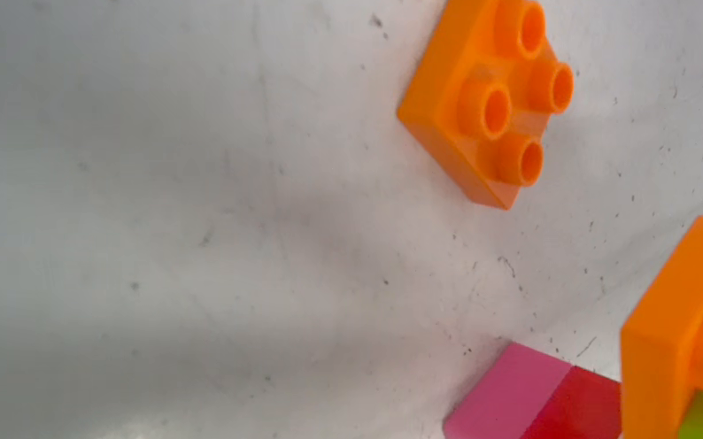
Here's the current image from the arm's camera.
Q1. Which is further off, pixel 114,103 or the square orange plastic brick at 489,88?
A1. square orange plastic brick at 489,88

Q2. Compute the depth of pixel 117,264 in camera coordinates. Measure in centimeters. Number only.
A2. 8.1

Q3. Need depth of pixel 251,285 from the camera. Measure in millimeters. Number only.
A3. 94

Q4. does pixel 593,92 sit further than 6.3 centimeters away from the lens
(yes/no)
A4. yes

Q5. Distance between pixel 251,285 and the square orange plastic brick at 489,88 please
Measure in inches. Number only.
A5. 2.0

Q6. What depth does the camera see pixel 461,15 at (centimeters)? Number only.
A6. 10.8

